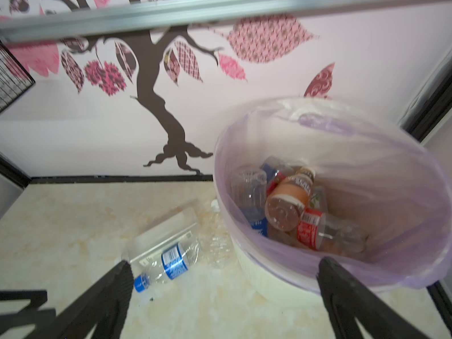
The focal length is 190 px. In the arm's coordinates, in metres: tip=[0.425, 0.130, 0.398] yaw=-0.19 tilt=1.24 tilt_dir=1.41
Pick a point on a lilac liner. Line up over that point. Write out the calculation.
Lilac liner: pixel (374, 162)
Going straight down, the gripper lands at: (243, 336)
Gap right in the picture ≈ 0.218 m
Gap up in the picture ≈ 0.167 m
Picture right, in the arm's axes = (cos(yaw), sin(yaw)) = (cos(-0.19), sin(-0.19)) = (0.982, -0.189)
Picture up, in the arm's axes = (-sin(yaw), cos(yaw)) = (0.189, 0.982)
Move = gap right × picture right + gap up × picture up = 0.218 × (0.982, -0.189) + 0.167 × (0.189, 0.982) = (0.246, 0.123) m
New position = tip + move = (0.425, 0.130) + (0.246, 0.123) = (0.671, 0.253) m
Distance to move = √(0.246² + 0.123²) = 0.275 m
Lined up already (within 0.02 m)? 0.275 ≥ 0.02, so no
